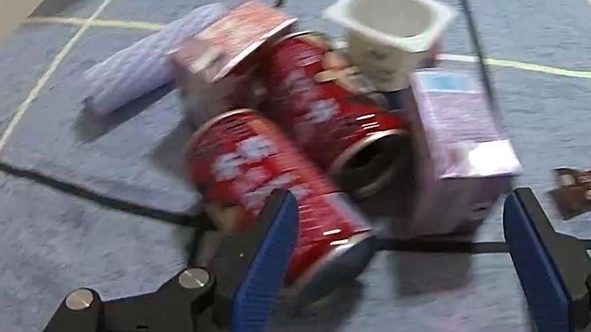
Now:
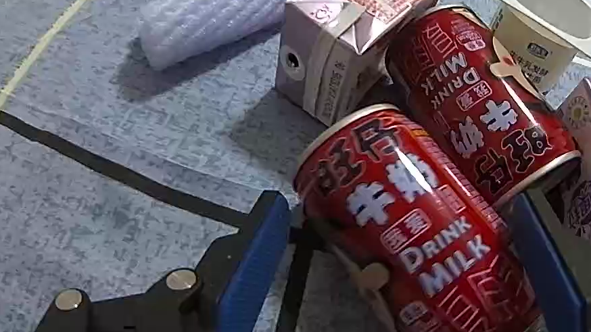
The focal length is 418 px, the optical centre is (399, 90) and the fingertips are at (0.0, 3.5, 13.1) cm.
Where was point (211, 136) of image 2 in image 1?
[139, 158]
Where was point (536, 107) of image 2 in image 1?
[359, 100]
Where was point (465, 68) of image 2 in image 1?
[299, 80]
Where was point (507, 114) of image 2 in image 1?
[331, 108]
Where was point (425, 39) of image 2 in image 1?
[275, 63]
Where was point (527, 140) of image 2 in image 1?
[345, 125]
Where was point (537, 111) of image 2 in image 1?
[360, 102]
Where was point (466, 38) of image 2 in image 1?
[302, 57]
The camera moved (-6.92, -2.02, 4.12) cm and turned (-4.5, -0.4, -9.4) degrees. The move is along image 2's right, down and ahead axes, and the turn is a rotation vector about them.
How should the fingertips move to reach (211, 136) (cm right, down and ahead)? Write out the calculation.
In image 1: (139, 158)
Lens distortion: too large to triangulate
Estimated depth ≈ 15.8 cm
Right of the camera ≈ -7.7 cm
Down from the camera ≈ 1.9 cm
From the fingertips = (right, down, depth) − fingertips = (-7.7, 1.9, 15.8) − (0.0, 3.5, 13.1) = (-7.7, -1.6, 2.7) cm
Between the fingers? no
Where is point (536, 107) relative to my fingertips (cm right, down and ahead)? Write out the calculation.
In image 1: (359, 100)
Lens distortion: small
Without the rotation = (359, 100) rotated by (4.5, 0.4, 9.4) degrees = (363, 61)
Parallax in x = 363 − 536 = -173 px
Pixels from centre = 363 − 399 = -36 px
Depth = (focal length × move right − pixels from centre × move ahead) ÷ parallax = (418 × (-6.92) − (-36) × 4.12) ÷ (-173) = (-2892.56 − (-148.32)) ÷ (-173) = -2744.24 ÷ (-173) = 15.9 cm
Right of the camera ≈ 5.4 cm
Down from the camera ≈ 0.7 cm
From the fingertips = (right, down, depth) − fingertips = (5.4, 0.7, 15.9) − (0.0, 3.5, 13.1) = (5.4, -2.8, 2.8) cm
Between the fingers? no
